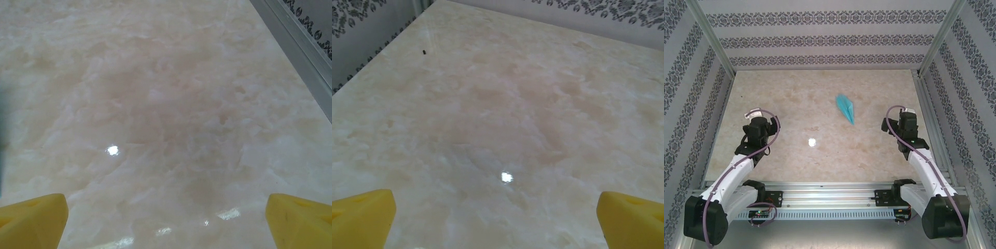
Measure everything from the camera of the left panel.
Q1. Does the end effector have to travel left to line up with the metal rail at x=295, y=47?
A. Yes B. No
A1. B.

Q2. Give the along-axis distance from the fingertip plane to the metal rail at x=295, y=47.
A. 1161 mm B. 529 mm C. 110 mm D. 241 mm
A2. D.

